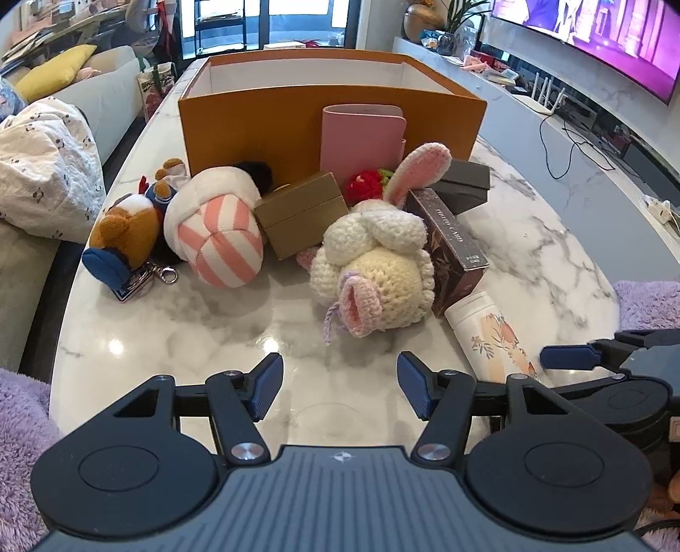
### At which pixel can you see a crocheted bunny, and how far away, in centimeters?
(x=374, y=276), 18.4 cm

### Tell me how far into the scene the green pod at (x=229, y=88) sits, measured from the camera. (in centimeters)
No green pod in view, so I can't say.

### For the spot at pixel (x=495, y=345) and the spot at pixel (x=428, y=51), which is farther from the camera?
The spot at pixel (x=428, y=51) is the farther one.

